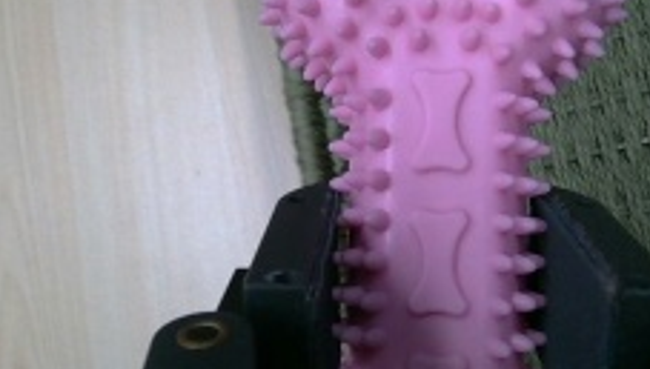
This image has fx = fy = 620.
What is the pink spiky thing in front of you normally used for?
It looks like a pet toy, normally used for a dog to chew and play with.
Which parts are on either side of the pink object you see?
Your black gripper jaws
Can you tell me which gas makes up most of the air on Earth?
Nitrogen makes up most of the air on Earth.
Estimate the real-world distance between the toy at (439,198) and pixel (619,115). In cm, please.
21.0
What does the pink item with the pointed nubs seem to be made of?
Rubber or soft plastic
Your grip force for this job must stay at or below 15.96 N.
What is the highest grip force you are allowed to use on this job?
The highest grip force allowed is 15.96 N.
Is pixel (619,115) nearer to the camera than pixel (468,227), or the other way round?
pixel (468,227)
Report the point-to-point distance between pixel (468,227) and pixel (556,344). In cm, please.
1.8
